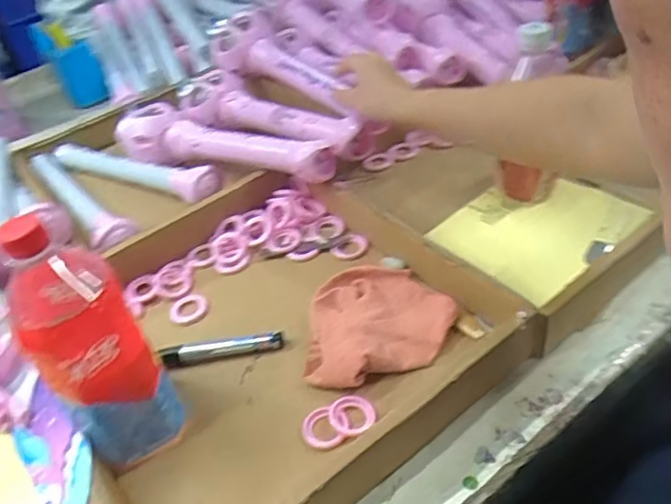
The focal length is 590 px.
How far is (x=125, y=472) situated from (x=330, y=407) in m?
0.18

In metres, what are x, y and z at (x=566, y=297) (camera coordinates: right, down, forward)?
(0.191, 0.038, 0.485)

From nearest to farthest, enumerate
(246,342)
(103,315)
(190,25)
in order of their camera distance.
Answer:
1. (103,315)
2. (246,342)
3. (190,25)

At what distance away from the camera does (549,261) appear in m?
0.61

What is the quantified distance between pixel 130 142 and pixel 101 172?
7.7 cm

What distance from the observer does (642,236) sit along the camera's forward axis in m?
0.52

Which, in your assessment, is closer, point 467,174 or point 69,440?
point 69,440

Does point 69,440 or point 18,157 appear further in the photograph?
point 18,157

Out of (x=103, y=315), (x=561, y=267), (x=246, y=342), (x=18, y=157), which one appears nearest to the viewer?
(x=103, y=315)

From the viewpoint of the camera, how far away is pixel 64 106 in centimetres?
110.0

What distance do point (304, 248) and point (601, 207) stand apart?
1.065 feet

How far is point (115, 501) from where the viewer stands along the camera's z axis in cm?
42.0

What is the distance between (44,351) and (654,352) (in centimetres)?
48.3

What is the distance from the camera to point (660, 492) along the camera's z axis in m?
0.43

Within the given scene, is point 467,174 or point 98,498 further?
point 467,174

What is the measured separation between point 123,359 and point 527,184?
17.74 inches

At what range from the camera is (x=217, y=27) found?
918mm

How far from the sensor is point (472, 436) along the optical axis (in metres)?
0.46

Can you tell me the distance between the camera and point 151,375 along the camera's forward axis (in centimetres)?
44.6

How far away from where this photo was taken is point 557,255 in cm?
61.0

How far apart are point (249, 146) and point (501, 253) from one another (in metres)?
0.32

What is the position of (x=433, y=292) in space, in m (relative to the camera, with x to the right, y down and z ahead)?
(0.094, 0.038, 0.558)

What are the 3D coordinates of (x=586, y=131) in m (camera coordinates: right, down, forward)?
(0.195, -0.094, 0.455)
